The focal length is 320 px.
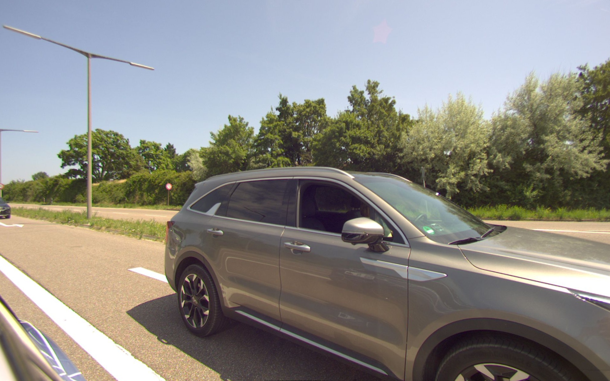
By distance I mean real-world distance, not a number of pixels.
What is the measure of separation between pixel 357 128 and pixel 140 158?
65.0 metres

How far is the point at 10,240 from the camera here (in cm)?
1113

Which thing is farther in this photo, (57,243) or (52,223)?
(52,223)

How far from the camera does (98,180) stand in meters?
58.6

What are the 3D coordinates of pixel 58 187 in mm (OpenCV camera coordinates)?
(-49923, -474, 65563)

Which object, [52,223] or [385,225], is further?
[52,223]

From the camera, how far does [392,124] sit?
2373 centimetres

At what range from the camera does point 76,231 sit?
528 inches

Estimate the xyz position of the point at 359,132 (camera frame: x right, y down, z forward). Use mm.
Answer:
(4242, -3953, 22705)

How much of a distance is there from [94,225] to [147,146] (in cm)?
7219

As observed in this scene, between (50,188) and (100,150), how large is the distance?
2391 cm

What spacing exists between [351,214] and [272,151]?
87.4ft

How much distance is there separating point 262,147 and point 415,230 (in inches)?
1028

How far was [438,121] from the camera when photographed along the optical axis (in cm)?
2326

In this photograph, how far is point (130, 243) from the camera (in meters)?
9.85

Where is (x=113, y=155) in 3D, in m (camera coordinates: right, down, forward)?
(-34.52, -6.07, 58.61)

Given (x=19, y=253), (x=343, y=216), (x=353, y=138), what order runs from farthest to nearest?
1. (x=353, y=138)
2. (x=19, y=253)
3. (x=343, y=216)

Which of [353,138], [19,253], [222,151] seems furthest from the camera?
[222,151]

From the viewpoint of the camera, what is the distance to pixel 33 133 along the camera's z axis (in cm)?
3762

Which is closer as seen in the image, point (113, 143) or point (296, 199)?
point (296, 199)

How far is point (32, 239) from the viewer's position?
11.2 meters

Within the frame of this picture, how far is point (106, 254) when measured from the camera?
810 cm

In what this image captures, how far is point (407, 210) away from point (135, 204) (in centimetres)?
4623
